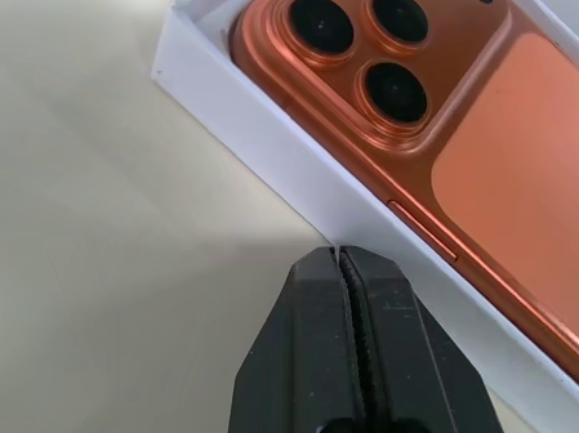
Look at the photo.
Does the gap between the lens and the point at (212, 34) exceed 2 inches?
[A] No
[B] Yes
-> [B] Yes
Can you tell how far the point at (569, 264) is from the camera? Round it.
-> 4 inches
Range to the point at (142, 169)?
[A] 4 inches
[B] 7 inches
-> [A] 4 inches
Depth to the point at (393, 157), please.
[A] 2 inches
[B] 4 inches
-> [B] 4 inches
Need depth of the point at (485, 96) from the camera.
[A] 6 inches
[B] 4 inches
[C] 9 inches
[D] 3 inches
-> [B] 4 inches
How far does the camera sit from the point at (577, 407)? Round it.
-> 4 inches
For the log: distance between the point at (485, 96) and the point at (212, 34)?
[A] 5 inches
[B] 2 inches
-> [B] 2 inches
